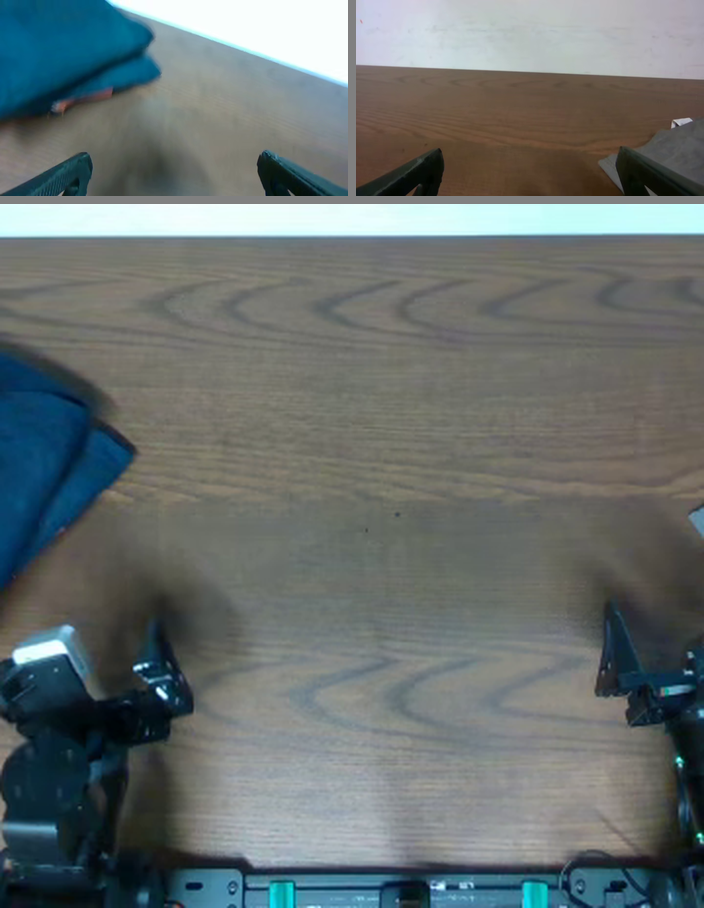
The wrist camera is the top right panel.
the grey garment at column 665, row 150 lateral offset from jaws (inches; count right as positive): 8.9
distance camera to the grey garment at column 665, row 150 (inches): 11.3
